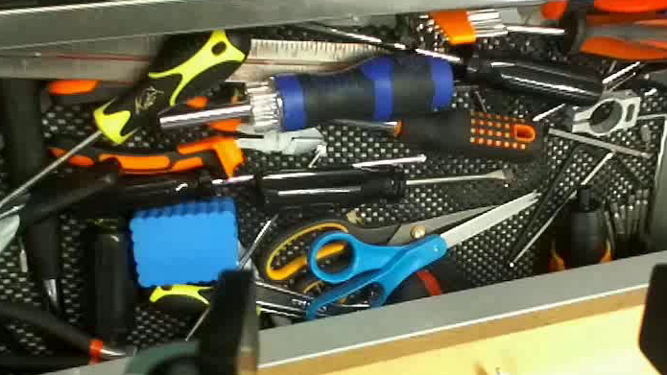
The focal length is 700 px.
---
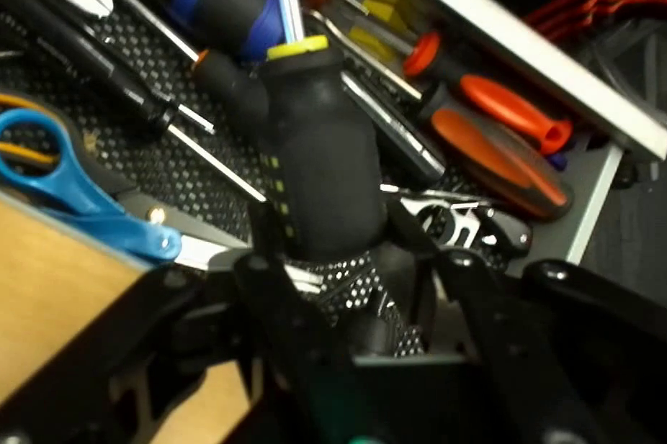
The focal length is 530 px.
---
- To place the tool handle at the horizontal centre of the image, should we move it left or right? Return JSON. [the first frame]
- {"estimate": "right"}
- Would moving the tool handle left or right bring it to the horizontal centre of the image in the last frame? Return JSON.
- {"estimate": "left"}
